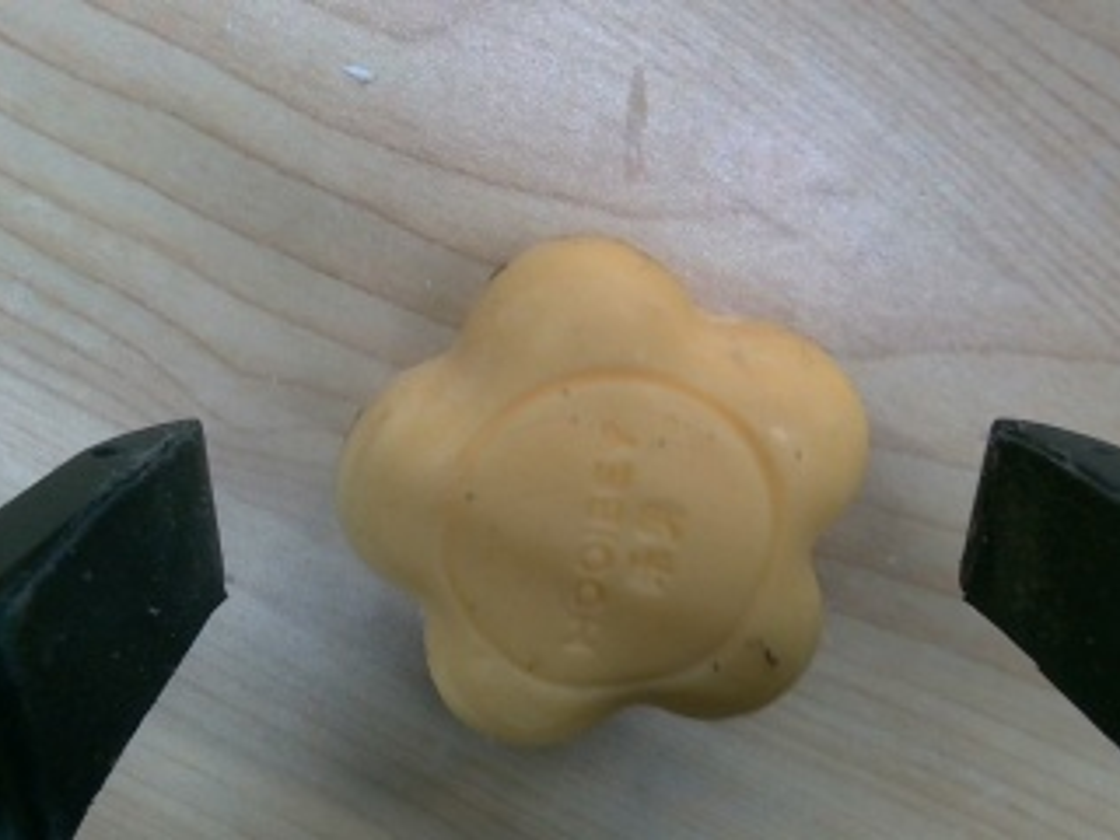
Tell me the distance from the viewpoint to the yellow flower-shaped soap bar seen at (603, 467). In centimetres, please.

~8.5 cm

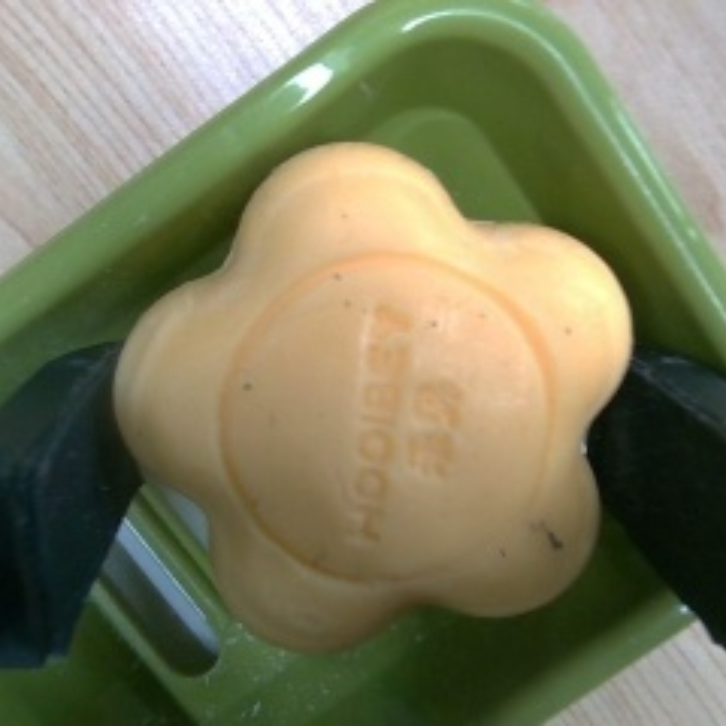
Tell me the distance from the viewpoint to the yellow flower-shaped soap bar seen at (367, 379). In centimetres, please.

~6.3 cm

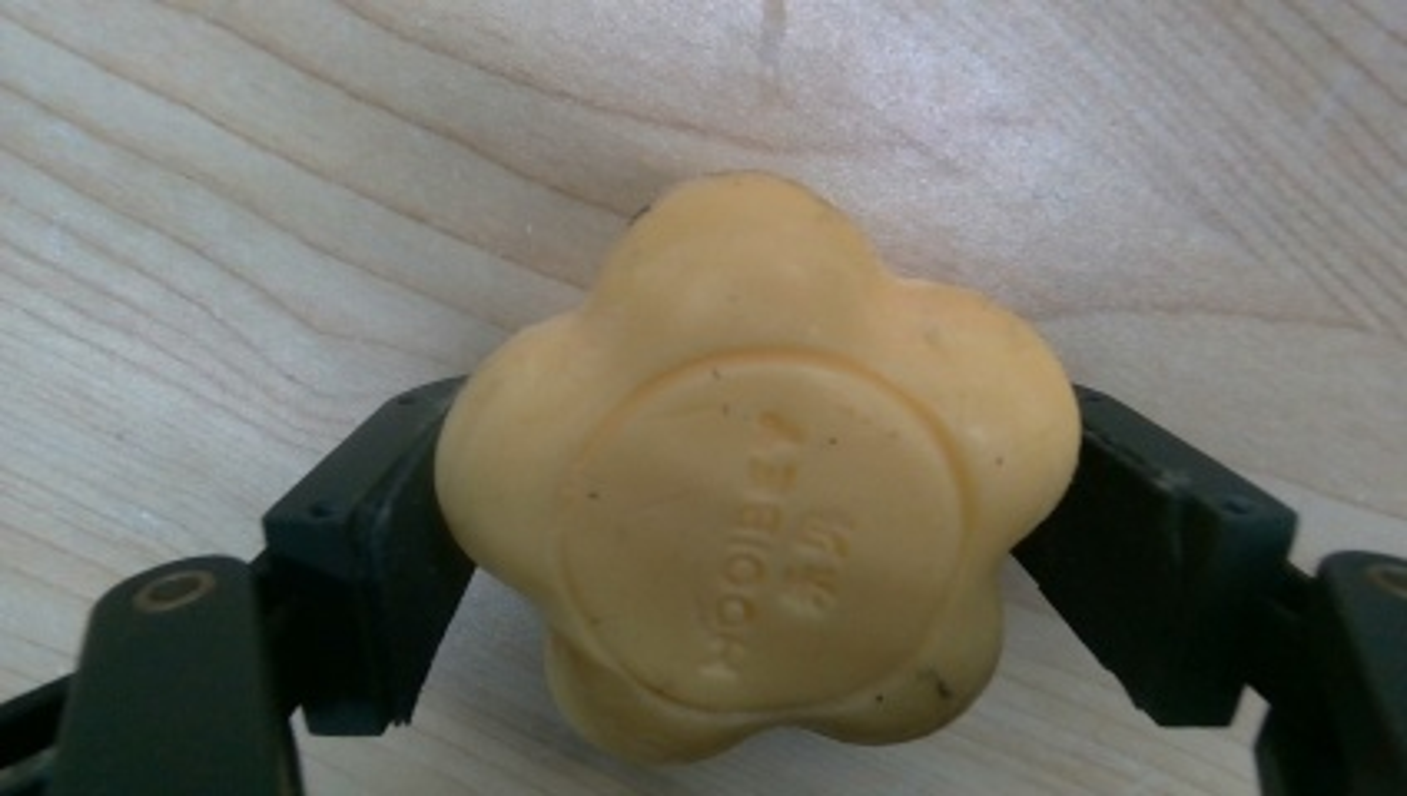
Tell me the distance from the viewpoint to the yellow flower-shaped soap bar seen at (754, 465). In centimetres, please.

~5.8 cm

